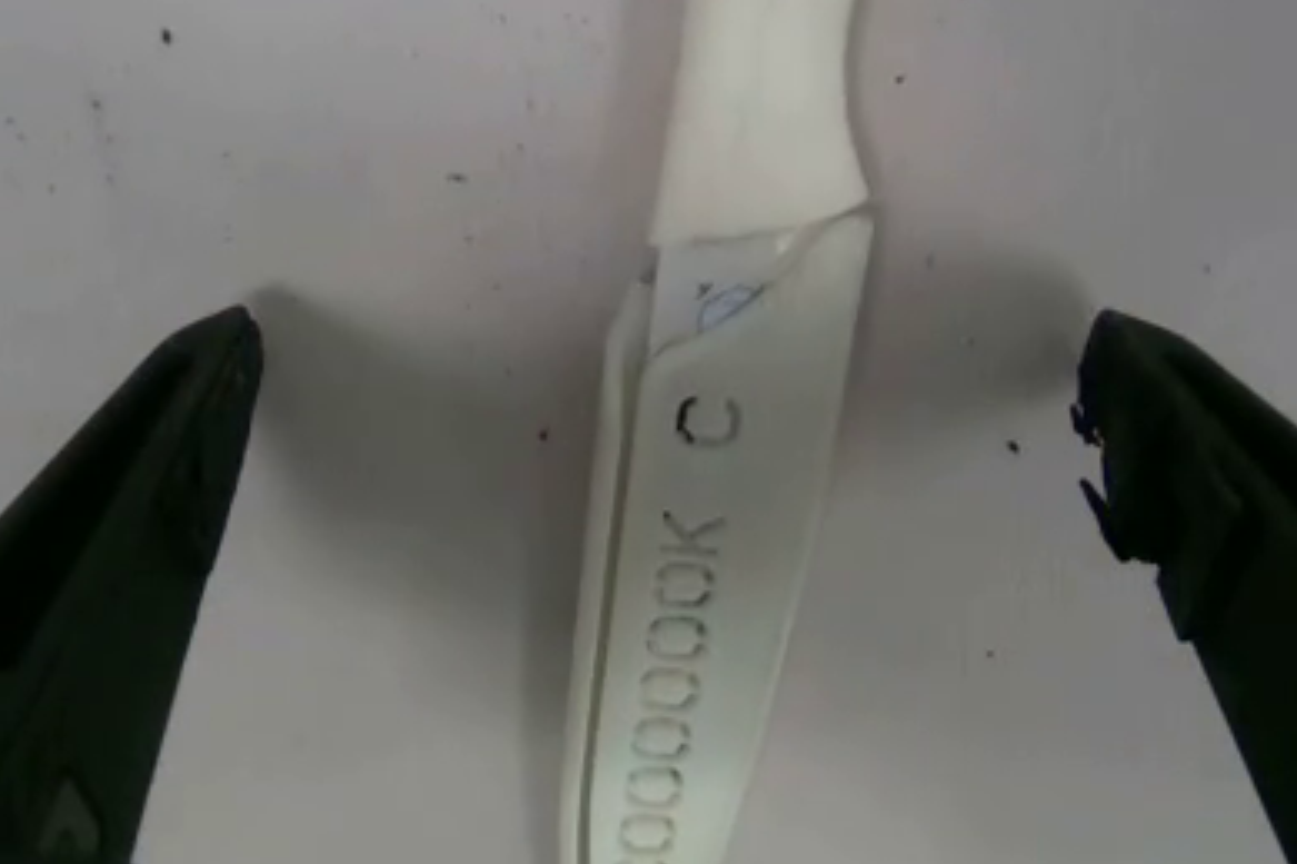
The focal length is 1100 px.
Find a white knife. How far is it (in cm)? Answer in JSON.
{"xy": [731, 335], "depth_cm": 12.1}
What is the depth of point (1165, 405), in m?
0.103
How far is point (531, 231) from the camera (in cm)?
12.6
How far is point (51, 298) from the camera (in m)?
0.129
